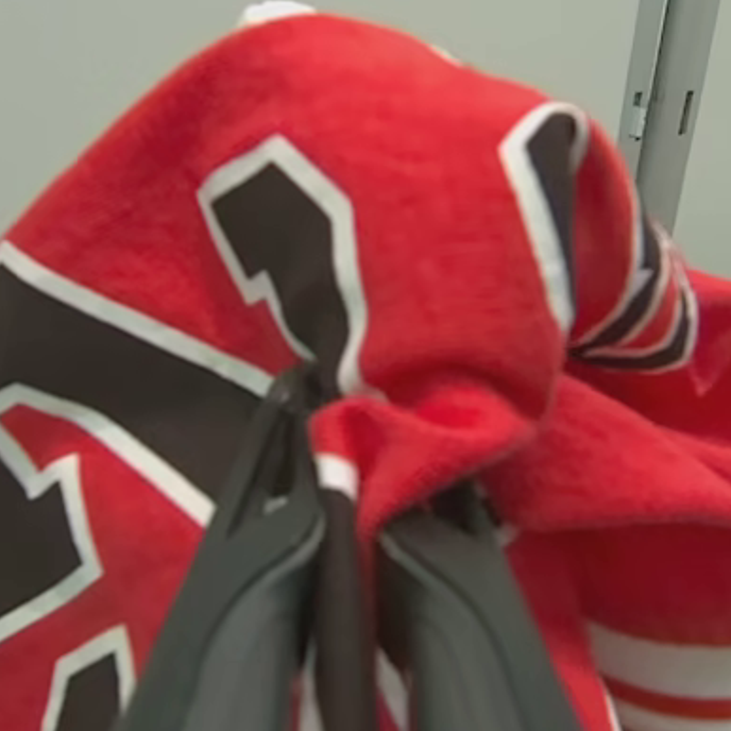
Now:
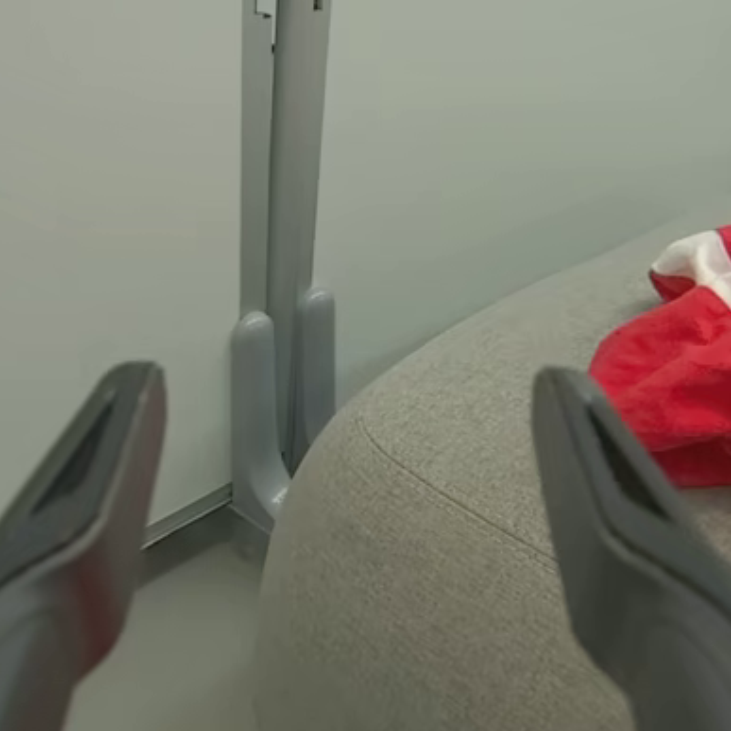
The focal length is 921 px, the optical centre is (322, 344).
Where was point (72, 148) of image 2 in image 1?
hidden
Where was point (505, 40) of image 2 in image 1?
out of view
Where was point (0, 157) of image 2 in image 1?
hidden
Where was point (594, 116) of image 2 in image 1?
out of view
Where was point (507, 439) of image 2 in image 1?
out of view
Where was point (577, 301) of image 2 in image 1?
out of view
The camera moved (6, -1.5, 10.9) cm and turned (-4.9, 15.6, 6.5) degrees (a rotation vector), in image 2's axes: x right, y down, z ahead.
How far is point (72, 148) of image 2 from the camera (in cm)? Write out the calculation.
Same point in image 1: hidden, so can't triangulate
Depth by eye ≈ 55.4 cm
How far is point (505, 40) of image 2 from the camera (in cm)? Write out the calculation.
Same point in image 1: out of view, so can't triangulate
Depth by eye ≈ 82.4 cm
